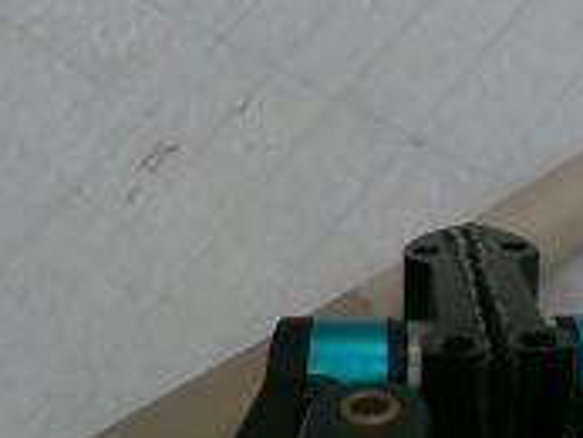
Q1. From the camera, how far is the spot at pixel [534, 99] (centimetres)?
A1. Roughly 13.2 centimetres.

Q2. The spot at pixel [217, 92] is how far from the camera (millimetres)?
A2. It's 166 millimetres away.

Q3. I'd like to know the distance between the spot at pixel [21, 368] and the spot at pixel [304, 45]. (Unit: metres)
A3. About 0.088 metres.

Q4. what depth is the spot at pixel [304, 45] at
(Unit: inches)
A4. The depth is 6.4 inches.

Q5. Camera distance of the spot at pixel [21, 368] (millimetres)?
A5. I'd say 147 millimetres.

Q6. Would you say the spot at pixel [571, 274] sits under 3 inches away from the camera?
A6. No.

